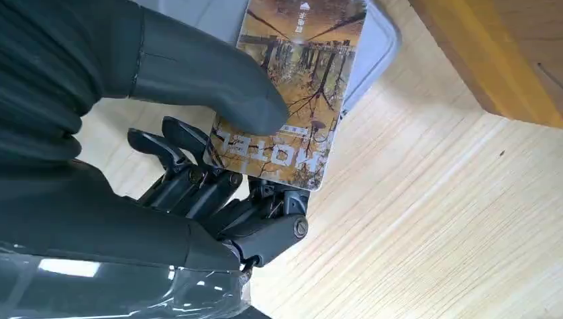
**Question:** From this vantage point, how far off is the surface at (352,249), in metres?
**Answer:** 0.222m

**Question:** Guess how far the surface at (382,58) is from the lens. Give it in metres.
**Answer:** 0.153m

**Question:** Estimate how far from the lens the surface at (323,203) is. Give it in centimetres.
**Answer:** 20.3cm

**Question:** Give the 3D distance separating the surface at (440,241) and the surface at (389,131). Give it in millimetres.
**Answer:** 111mm

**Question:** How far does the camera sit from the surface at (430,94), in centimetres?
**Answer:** 18.8cm

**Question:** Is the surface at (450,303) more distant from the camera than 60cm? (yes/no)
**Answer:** No

